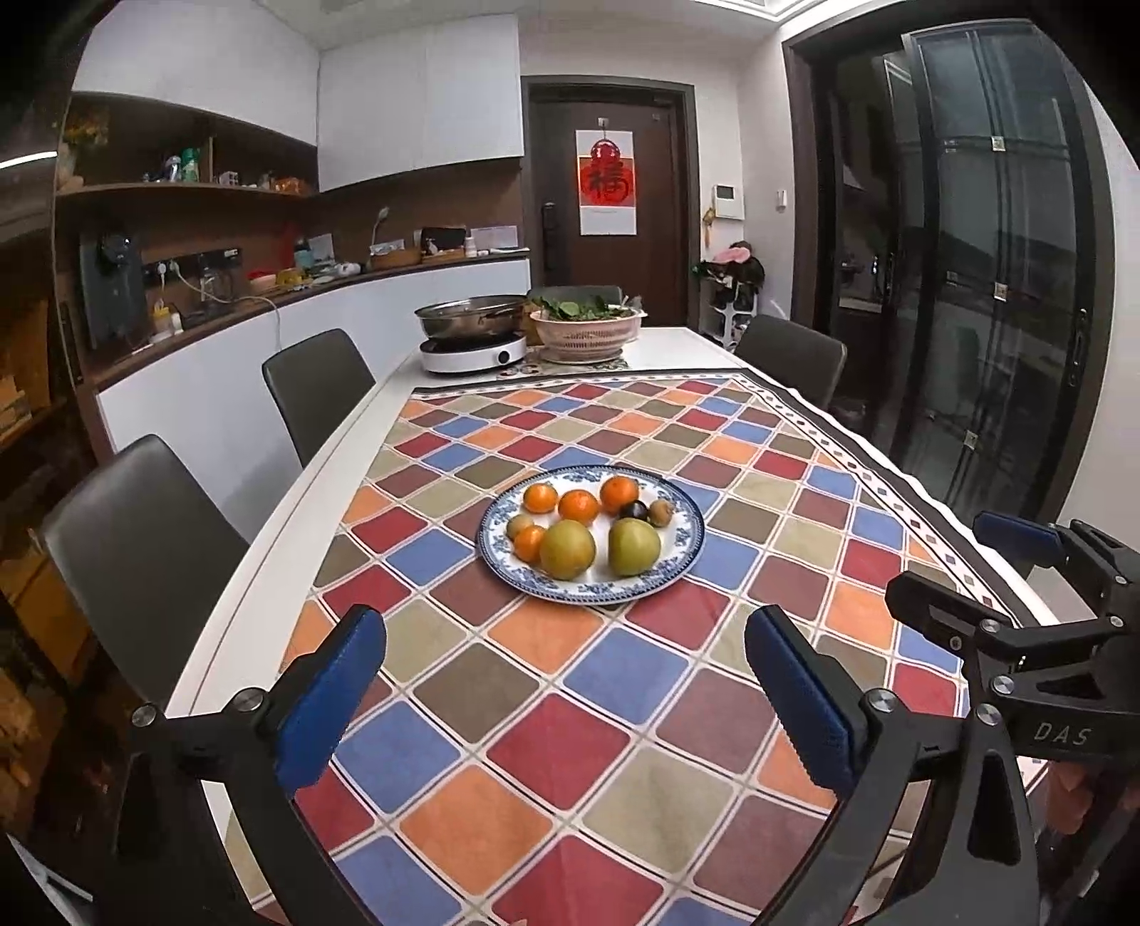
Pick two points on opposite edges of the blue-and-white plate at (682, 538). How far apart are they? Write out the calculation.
Real size ~ 21.8 cm
Edge pixels: (477, 535), (704, 535)
Size in the image = 704 - 477 = 227 px
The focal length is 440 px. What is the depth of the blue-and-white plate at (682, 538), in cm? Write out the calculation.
Depth = focal length * real size / size in the image = 440 * 21.8 / 227 = 42.3 cm
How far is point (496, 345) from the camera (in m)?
0.897
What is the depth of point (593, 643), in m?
0.316
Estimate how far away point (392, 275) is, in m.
1.813
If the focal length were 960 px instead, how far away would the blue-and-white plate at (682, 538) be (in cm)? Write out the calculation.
Depth = focal length * real size / size in the image = 960 * 21.8 / 227 = 92.2 cm
